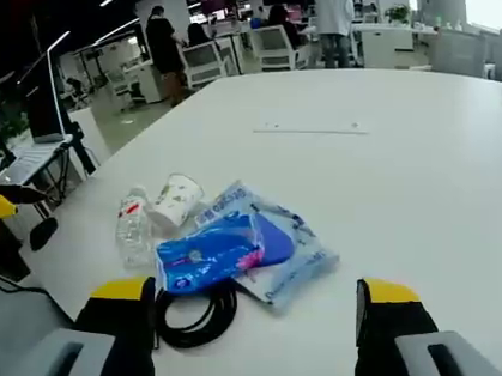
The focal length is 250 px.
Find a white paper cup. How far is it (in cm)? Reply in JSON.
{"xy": [181, 195], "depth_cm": 39.6}
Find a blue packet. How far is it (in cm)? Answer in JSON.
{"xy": [201, 259], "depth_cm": 30.2}
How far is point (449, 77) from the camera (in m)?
0.774
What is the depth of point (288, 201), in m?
0.406
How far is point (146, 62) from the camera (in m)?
3.853
